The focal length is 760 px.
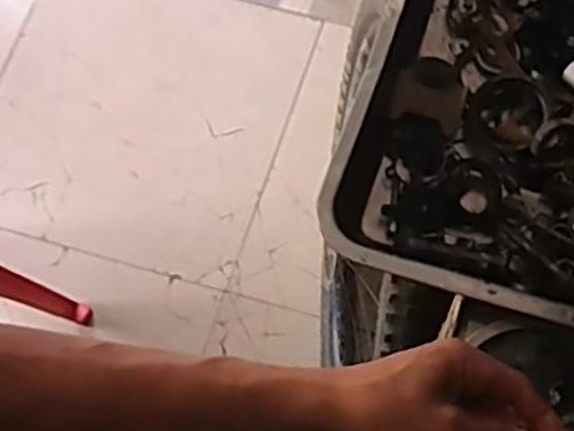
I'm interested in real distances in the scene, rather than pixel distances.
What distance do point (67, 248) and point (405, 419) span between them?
1.27m

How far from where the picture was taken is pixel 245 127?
5.256 ft

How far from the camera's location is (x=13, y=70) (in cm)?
171.1

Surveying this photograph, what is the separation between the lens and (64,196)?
161.4cm

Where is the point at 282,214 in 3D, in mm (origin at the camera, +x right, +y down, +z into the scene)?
(-3, 1, 1523)

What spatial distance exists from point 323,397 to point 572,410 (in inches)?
7.84

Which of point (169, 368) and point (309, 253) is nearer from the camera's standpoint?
point (169, 368)

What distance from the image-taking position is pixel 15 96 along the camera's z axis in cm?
170.2

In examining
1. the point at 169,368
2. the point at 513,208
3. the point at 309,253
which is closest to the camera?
the point at 169,368

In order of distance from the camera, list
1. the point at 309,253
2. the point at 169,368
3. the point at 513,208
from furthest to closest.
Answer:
the point at 309,253 → the point at 513,208 → the point at 169,368

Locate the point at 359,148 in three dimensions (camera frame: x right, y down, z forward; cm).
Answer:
(5.3, -4.7, 54.7)

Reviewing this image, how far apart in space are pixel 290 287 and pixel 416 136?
93.5cm

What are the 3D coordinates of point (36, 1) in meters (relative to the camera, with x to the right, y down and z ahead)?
(-0.494, -0.431, 1.737)

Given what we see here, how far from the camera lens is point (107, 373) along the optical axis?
42.6 cm

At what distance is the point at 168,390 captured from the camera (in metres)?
0.43

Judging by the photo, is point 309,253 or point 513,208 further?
point 309,253

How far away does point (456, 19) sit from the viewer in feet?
1.97

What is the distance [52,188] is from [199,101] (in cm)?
33.1

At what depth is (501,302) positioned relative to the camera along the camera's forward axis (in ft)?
1.59

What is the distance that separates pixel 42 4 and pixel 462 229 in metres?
1.41

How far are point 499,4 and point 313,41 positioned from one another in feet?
3.48

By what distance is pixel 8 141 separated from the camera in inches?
65.73
